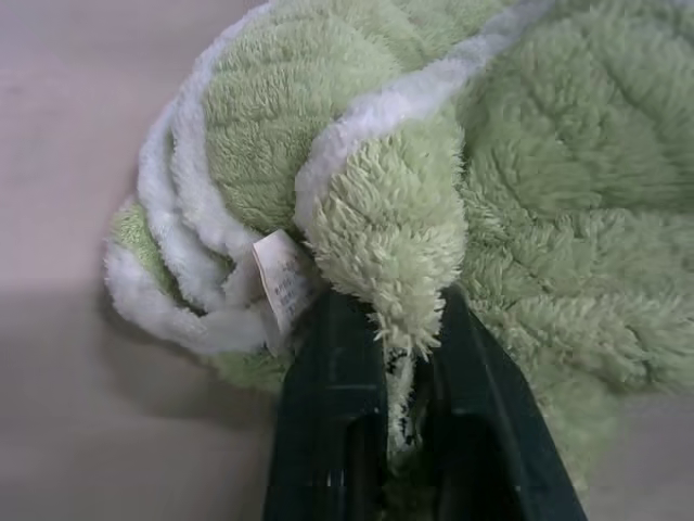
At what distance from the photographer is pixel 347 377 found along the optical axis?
0.061 m

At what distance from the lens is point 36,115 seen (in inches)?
4.89

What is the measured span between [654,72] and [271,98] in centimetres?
7.2

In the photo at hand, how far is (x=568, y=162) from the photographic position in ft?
0.249

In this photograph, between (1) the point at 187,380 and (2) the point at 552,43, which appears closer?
(2) the point at 552,43

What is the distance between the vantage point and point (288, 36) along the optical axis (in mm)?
102

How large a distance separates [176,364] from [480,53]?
103mm

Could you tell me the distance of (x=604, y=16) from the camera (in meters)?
0.069

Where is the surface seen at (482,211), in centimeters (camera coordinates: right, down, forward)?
(2.6, -1.0, 8.2)

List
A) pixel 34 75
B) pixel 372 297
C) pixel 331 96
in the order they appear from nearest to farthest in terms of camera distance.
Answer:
pixel 372 297
pixel 331 96
pixel 34 75

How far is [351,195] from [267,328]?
36 millimetres

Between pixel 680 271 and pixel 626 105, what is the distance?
31mm

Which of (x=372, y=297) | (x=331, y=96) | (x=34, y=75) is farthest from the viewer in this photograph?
(x=34, y=75)

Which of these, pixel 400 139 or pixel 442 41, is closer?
pixel 400 139

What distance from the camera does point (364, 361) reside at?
0.062 metres

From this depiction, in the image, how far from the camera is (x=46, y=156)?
0.118 m

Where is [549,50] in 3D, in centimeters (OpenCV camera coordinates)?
(3.4, -3.6, 7.2)

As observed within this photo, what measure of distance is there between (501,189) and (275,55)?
61 mm

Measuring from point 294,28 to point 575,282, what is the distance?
8.5 cm

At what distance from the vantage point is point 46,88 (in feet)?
0.426

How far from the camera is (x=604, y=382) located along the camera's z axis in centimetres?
7.6

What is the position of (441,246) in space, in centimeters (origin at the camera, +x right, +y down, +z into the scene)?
(1.6, -0.2, 7.0)

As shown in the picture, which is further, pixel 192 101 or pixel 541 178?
pixel 192 101
